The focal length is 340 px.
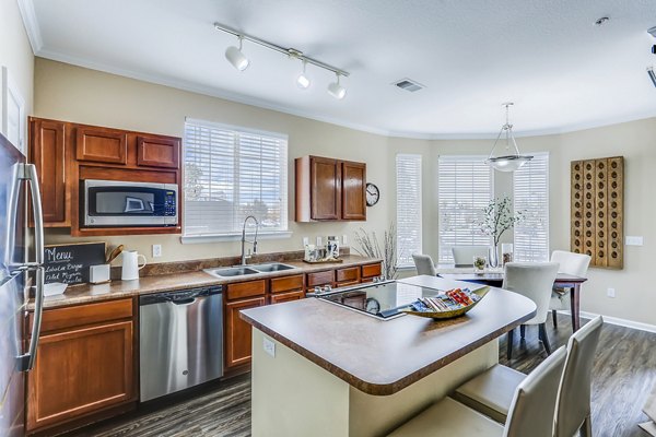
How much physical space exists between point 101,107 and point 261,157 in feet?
5.16

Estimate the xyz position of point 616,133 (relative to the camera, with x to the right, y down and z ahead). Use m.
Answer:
(3.83, -1.13, 4.55)

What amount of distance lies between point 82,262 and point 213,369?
1.35 m

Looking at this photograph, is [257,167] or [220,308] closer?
[220,308]

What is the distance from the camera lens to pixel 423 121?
4750 mm

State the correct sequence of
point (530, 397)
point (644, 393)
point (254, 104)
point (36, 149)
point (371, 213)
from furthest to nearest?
1. point (371, 213)
2. point (254, 104)
3. point (644, 393)
4. point (36, 149)
5. point (530, 397)

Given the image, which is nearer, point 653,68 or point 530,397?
point 530,397

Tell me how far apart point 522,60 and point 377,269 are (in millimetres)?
2564

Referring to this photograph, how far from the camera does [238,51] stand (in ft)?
7.59

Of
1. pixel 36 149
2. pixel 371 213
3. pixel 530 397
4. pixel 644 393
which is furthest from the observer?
pixel 371 213

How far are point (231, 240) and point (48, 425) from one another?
1976 millimetres

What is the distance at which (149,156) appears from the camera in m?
2.84

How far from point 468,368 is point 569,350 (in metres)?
0.59

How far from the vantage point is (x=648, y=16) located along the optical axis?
216 cm

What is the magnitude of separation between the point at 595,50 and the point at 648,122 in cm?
257

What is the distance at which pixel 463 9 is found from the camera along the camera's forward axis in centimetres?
212

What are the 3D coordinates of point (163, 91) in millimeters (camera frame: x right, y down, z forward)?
(-1558, -1206, 3244)

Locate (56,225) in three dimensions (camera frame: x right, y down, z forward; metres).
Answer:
(-1.95, 0.05, 2.46)

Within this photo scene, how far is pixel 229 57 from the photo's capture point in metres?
2.32

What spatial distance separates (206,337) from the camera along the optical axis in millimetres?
2818

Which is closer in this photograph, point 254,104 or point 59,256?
point 59,256

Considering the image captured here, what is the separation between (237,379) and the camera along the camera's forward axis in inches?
121

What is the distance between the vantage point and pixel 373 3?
2.08 metres
